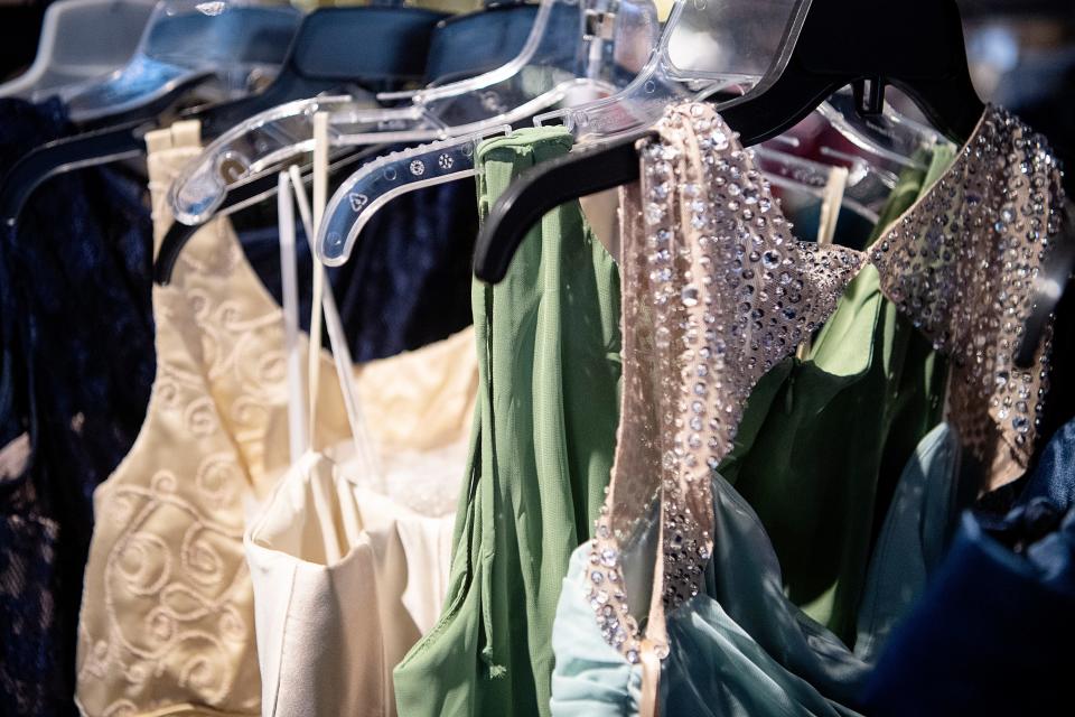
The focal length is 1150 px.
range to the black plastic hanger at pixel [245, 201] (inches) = 33.9
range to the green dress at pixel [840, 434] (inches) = 29.8
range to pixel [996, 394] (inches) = 29.1
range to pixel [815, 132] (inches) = 37.2
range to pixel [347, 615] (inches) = 29.1
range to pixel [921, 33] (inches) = 27.3
